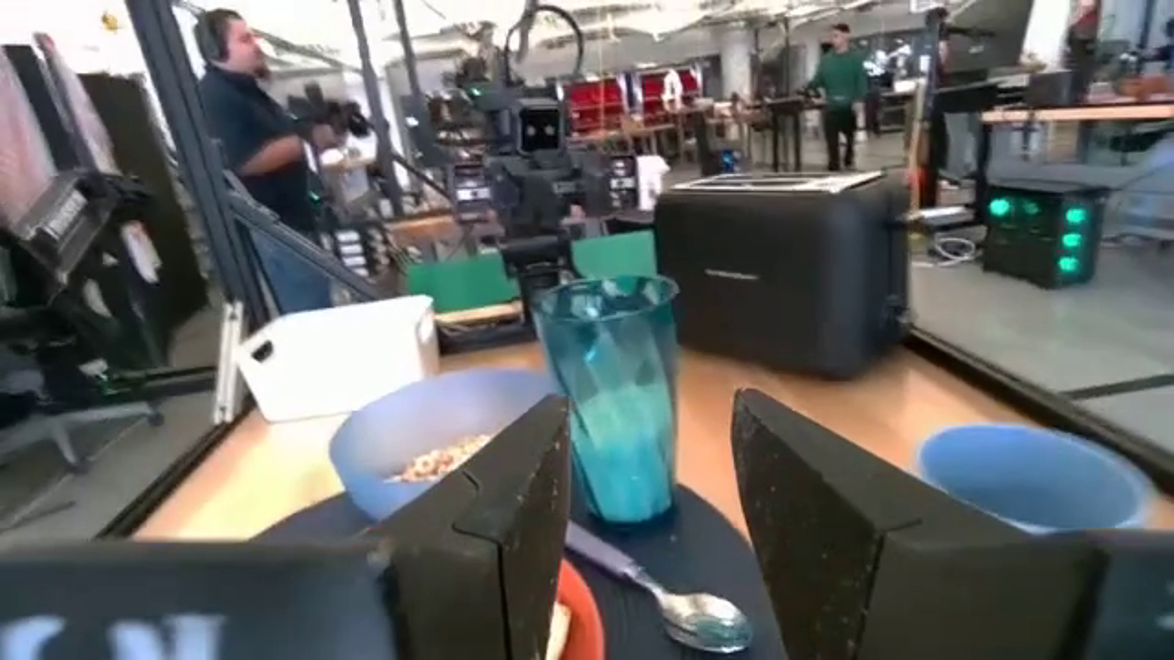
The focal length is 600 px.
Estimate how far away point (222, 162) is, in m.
0.692
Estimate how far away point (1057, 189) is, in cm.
285.0
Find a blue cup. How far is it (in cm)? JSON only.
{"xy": [606, 323], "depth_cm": 33.0}
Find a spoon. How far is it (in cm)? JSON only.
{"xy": [707, 624], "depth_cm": 30.6}
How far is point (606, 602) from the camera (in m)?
0.334
